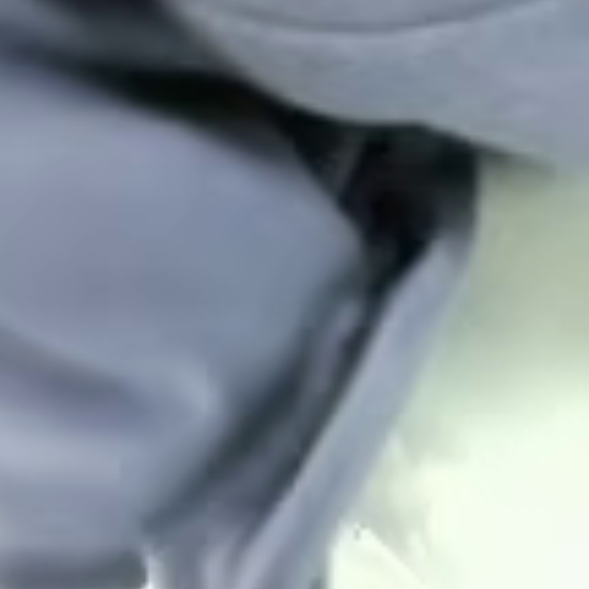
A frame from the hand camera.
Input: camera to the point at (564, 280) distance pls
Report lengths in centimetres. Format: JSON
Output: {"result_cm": 23}
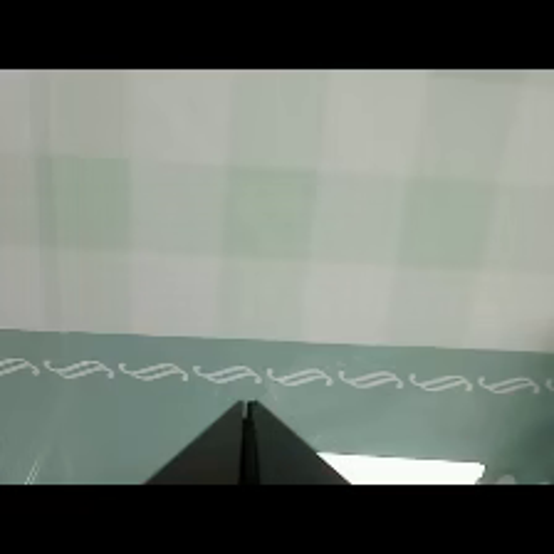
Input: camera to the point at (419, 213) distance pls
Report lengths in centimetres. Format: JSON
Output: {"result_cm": 26}
